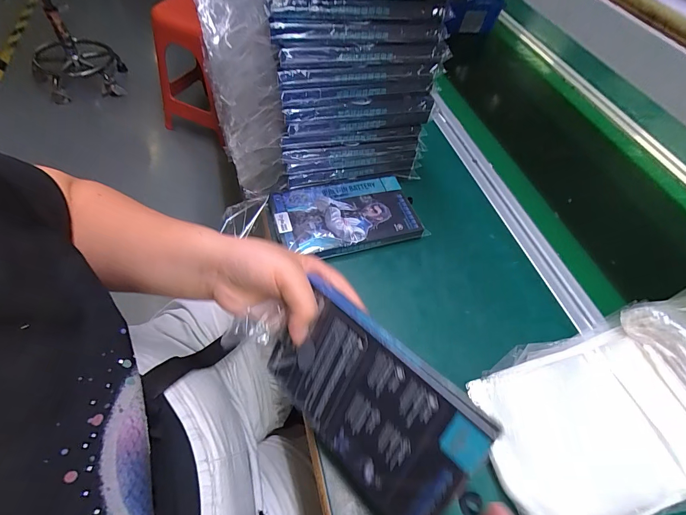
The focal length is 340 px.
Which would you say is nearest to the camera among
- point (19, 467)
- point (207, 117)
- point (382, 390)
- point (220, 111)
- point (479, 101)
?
point (19, 467)

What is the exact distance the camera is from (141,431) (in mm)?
186

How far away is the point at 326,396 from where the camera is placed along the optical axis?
253 mm

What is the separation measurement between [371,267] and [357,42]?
0.223 m

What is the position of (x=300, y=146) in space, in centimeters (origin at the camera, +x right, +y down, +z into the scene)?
(-4.7, -12.3, 38.2)

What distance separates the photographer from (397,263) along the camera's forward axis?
394 millimetres

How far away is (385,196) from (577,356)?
0.856 feet

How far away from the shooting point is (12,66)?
1682mm

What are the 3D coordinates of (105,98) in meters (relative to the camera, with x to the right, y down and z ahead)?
(-1.176, -0.788, 1.704)

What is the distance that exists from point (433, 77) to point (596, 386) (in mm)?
340

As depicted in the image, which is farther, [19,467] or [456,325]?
[456,325]

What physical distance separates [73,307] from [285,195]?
0.254 meters

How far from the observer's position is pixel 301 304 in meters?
0.248

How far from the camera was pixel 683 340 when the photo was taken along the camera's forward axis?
313mm

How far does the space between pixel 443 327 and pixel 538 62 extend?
68.3 centimetres

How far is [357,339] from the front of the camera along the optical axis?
235 millimetres

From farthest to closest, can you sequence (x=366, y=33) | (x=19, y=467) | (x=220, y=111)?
(x=220, y=111) > (x=366, y=33) > (x=19, y=467)

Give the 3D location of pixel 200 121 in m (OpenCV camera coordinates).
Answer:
(-0.611, -0.581, 1.473)

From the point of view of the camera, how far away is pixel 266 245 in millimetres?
266

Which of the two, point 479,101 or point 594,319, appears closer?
point 594,319

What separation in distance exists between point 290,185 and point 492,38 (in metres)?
0.694

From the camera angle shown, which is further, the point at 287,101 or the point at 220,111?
the point at 220,111

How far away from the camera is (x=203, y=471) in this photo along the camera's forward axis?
283 mm
